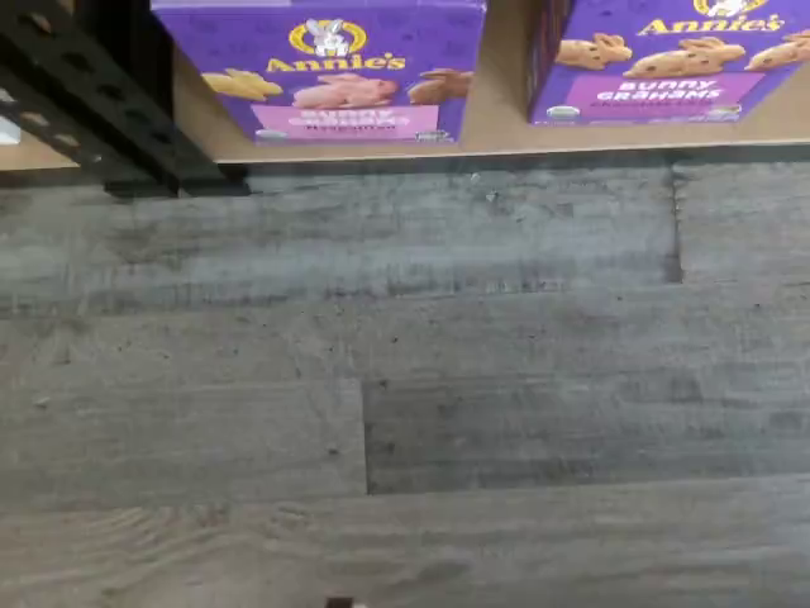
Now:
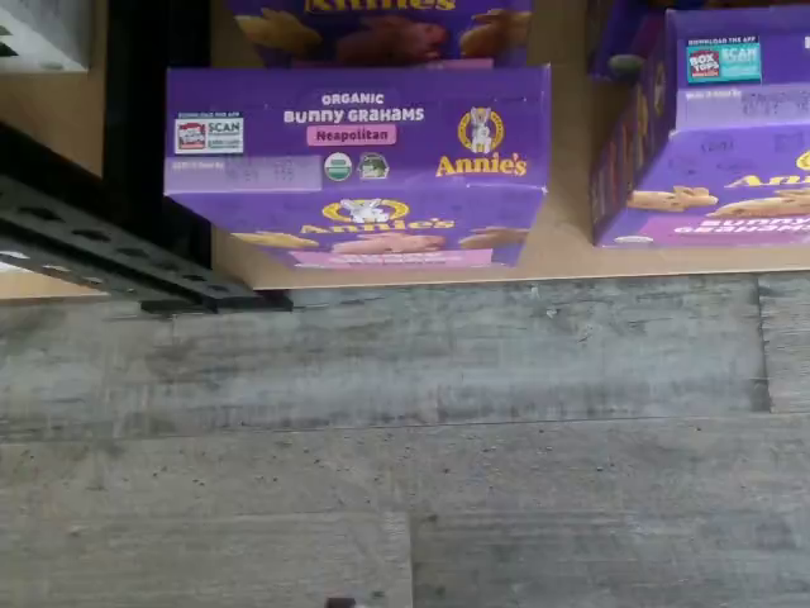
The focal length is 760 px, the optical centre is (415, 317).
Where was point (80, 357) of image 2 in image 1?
[44, 240]
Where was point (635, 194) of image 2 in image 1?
[562, 44]
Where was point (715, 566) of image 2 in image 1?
[633, 417]
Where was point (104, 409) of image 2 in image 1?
[69, 289]
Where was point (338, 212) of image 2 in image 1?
[303, 38]
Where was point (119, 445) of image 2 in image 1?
[84, 322]
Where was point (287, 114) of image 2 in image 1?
out of view
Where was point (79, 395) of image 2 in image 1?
[43, 276]
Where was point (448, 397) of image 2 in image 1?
[397, 274]
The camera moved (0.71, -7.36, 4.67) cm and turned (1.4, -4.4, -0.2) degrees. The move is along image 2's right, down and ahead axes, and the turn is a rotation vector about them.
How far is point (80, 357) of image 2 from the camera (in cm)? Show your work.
Same point in image 1: (44, 240)
Lens distortion: small
With the camera's turn undone = (44, 240) rotated by (-1.4, 4.4, 0.2) degrees = (115, 260)
Shift in y = 260 - 357 = -97 px
Pixels from centre = 260 - 317 = -57 px
Depth = (focal length * move down - pixels from centre * move ahead) / shift = (760 * (-7.36) - (-57) * 4.67) / (-97) = (-5593.6 - (-266.19)) / (-97) = -5327.41 / (-97) = 54.9 cm
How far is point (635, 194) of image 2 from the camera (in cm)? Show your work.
Same point in image 1: (562, 44)
Lens distortion: small
With the camera's turn undone = (562, 44) rotated by (-1.4, 4.4, 0.2) degrees = (623, 61)
Shift in y = 61 - 194 = -133 px
Pixels from centre = 61 - 317 = -256 px
Depth = (focal length * move down - pixels from centre * move ahead) / shift = (760 * (-7.36) - (-256) * 4.67) / (-133) = (-5593.6 - (-1195.52)) / (-133) = -4398.08 / (-133) = 33.1 cm
